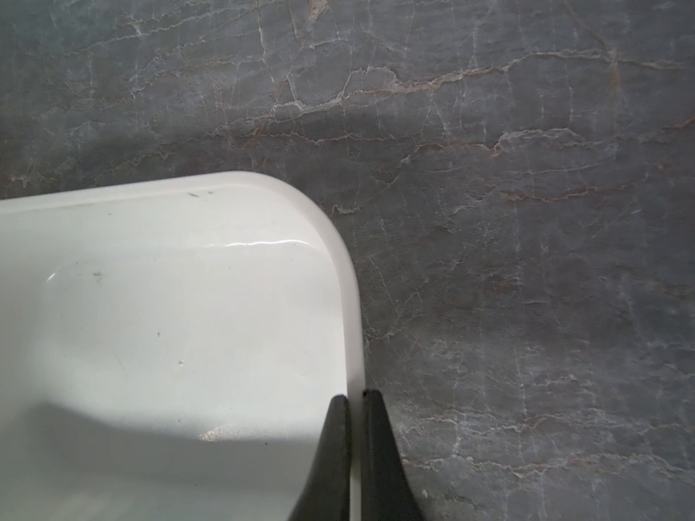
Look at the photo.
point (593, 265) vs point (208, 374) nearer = point (593, 265)
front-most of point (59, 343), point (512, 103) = point (512, 103)
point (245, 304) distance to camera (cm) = 17.6
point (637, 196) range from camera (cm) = 13.6
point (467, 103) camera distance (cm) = 15.6
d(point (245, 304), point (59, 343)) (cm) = 13.8
